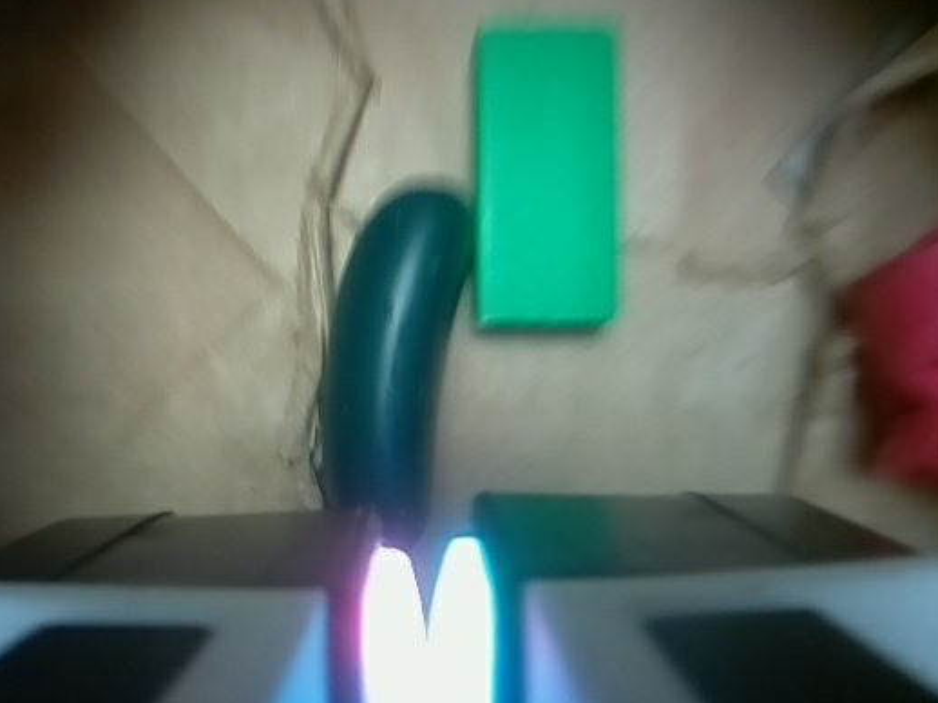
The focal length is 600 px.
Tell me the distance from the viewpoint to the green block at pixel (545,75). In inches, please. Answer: The green block at pixel (545,75) sits about 4.7 inches away.
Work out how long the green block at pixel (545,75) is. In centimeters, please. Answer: Probably 6.2 centimeters.
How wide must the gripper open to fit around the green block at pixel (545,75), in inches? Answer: About 1.1 inches across.
